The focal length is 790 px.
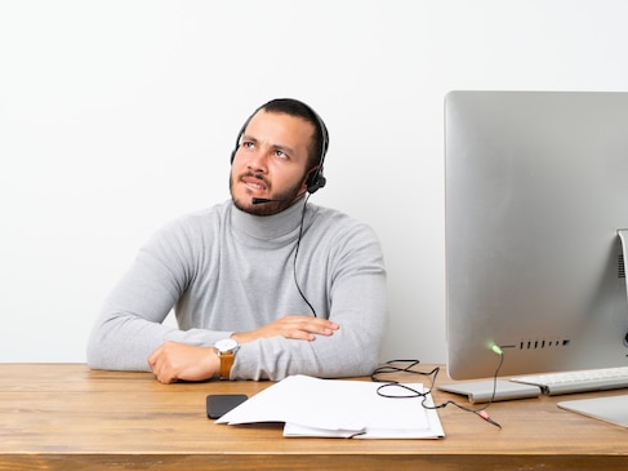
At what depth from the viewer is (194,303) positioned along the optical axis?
2.12 m

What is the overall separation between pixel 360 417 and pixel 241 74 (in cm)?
168

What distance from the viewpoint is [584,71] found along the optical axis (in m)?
2.63

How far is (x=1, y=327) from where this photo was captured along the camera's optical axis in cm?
271

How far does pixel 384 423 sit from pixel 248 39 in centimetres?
175

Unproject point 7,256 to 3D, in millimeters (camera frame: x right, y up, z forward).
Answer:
(-1036, -70, 2672)

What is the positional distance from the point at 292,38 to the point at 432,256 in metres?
0.86

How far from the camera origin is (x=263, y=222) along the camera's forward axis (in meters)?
2.09

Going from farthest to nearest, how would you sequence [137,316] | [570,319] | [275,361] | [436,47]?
[436,47]
[137,316]
[275,361]
[570,319]

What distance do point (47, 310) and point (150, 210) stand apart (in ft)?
1.64

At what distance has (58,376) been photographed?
1.53m

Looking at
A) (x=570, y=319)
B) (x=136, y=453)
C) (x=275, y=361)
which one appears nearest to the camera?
(x=136, y=453)

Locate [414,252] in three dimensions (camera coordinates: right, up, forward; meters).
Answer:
(0.34, -0.06, 2.66)

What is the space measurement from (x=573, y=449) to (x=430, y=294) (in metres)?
1.63

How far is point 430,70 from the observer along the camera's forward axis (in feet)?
8.55

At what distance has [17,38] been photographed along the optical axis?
2.63m

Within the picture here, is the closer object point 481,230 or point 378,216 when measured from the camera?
point 481,230

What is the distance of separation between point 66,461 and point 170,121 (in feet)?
5.72

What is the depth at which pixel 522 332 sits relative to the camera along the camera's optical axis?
121cm

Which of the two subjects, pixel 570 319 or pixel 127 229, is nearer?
pixel 570 319

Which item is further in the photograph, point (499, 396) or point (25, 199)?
point (25, 199)

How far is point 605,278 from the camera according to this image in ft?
4.00

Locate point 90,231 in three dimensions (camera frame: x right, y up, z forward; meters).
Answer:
(-0.75, 0.01, 2.65)
